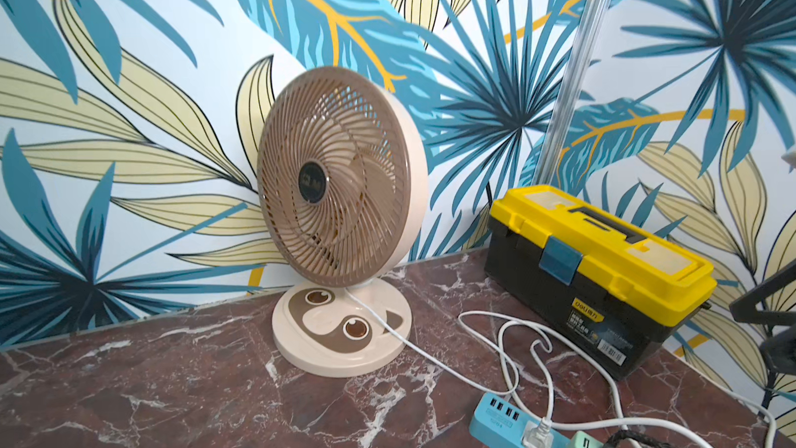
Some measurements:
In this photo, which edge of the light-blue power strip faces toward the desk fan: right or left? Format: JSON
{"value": "left"}
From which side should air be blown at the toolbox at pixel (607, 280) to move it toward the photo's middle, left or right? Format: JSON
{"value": "right"}
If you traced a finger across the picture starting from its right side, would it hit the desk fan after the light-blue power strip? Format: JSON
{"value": "yes"}
